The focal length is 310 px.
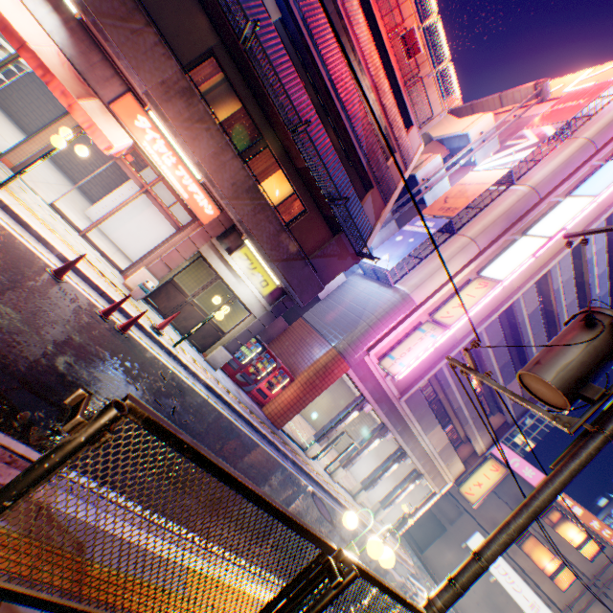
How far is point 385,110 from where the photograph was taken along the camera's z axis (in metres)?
15.2

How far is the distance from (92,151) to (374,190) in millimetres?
12741

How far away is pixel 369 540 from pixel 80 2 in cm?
1280

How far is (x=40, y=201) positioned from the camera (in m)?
8.89

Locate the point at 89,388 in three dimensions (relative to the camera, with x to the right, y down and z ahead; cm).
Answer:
(-385, 145, 544)

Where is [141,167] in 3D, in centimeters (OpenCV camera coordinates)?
(-787, -664, 1459)

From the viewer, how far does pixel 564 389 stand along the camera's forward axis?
14.6 feet

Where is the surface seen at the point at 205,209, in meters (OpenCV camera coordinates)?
(-3.45, -3.32, 10.46)

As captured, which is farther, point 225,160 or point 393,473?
point 393,473

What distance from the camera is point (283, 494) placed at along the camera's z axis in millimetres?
9867

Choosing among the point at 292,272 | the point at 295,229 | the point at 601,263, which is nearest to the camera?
the point at 292,272

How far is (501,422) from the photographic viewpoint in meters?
22.7

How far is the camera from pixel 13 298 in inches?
213

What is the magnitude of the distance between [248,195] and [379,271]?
881 cm

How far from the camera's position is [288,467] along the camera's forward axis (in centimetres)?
1238

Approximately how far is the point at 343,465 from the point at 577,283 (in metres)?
20.7

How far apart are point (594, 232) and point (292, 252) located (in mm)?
8013

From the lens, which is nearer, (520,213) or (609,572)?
(520,213)

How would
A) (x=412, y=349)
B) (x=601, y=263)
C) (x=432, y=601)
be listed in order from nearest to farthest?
(x=432, y=601) → (x=412, y=349) → (x=601, y=263)

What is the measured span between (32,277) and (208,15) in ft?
29.4

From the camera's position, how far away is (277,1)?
36.4 ft

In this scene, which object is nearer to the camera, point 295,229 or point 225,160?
point 225,160

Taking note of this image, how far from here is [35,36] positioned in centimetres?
761
